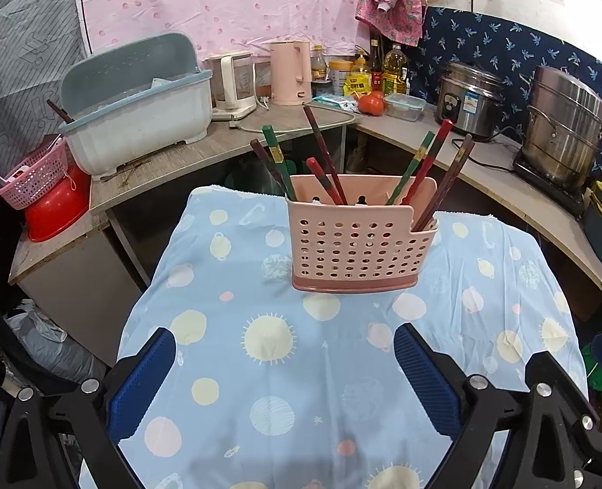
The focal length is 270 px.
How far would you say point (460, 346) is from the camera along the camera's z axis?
0.290 metres

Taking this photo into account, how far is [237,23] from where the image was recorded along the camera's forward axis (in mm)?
680

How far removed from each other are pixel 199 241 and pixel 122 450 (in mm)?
340

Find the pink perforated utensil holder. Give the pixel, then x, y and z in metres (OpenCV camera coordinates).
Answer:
(359, 244), at (0.068, 0.000, 0.308)

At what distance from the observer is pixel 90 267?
1.789 ft

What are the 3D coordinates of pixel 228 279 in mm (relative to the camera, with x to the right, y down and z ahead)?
(-105, 52, 384)

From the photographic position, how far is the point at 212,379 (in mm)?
272

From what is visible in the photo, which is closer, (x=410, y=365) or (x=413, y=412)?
(x=410, y=365)

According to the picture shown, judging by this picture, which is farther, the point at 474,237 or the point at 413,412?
the point at 474,237

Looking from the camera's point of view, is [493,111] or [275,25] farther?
[275,25]

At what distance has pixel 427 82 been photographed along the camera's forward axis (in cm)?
105.4

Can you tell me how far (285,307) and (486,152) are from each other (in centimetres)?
82.0

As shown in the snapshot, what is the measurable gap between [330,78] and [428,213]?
912 millimetres

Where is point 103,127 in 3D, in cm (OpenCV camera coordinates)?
(-43.4, -26.4, 44.1)

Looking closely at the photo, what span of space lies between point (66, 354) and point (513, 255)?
3.949 ft

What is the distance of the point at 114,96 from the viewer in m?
0.574

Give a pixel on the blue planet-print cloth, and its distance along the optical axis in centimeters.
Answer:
(282, 424), 23.9 centimeters

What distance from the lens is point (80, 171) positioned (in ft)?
1.830

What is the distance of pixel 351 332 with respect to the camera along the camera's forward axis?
0.320 metres
